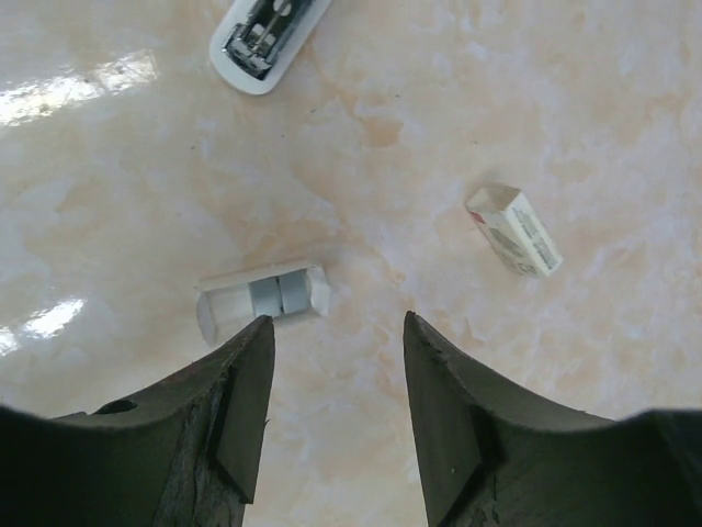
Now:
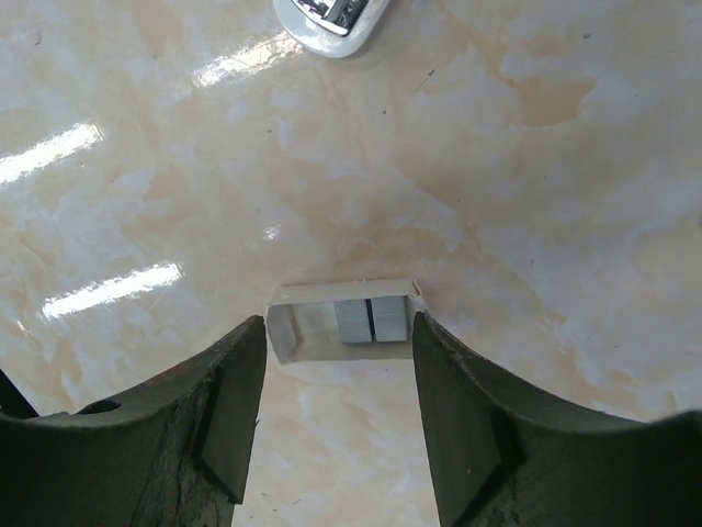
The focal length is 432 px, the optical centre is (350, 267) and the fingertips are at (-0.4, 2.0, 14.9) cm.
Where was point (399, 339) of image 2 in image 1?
[302, 309]
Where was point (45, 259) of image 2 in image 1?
out of view
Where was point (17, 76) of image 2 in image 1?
out of view
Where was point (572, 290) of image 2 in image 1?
[406, 255]
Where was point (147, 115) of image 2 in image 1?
[71, 130]
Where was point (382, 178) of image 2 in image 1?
[282, 184]
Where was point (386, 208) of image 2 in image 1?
[286, 206]
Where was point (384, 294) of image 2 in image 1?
[290, 270]
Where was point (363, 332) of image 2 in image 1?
[273, 307]
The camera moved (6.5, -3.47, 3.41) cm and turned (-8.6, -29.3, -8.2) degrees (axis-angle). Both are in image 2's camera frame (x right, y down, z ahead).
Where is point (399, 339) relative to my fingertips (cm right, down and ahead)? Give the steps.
Match in image 1: (302, 309)
Lens distortion: small
Corrected for the turn = (302, 309) rotated by (8.6, 29.3, 8.2) degrees = (531, 253)
Disparity in x = 531 - 399 = 132 px
Pixels from centre = 531 - 350 = 181 px
Depth = (focal length * move right - pixels from centre * move ahead) / disparity = (432 * 6.5 - 181 * 3.41) / 132 = (2808 - 617.21) / 132 = 2190.79 / 132 = 16.6 cm
Right of the camera = (x - centre x) * depth / focal length = (399 - 350) * 16.6 / 432 = 1.9 cm
Down from the camera = (y - centre y) * depth / focal length = (339 - 267) * 16.6 / 432 = 2.8 cm
From the fingertips = (right, down, depth) - fingertips = (1.9, 2.8, 16.6) - (-0.4, 2.0, 14.9) = (2.3, 0.8, 1.7) cm
Is that point where the fingertips would close? maybe
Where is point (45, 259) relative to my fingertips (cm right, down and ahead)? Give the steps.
Match in image 1: out of view, so can't triangulate
Depth: about 18.5 cm
Right of the camera: about -13.3 cm
Down from the camera: about -0.3 cm
From the fingertips = (right, down, depth) - fingertips = (-13.3, -0.3, 18.5) - (-0.4, 2.0, 14.9) = (-12.9, -2.3, 3.6) cm
Is that point where the fingertips would close? no
